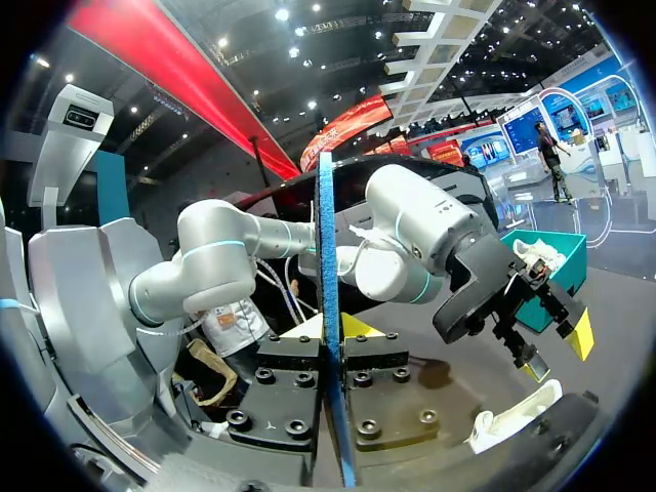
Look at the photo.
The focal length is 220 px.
### Tell which is farther away: point column 320, row 101 or point column 294, row 153.
Point column 294, row 153.

### How far off is point column 244, row 339 from whoever took this picture (m)?
1.10 m.

### depth from camera for point column 193, row 98
Give it in m.
3.46 m.

### Could you estimate how far point column 288, row 169 is from the camera (m)?
6.81 m.

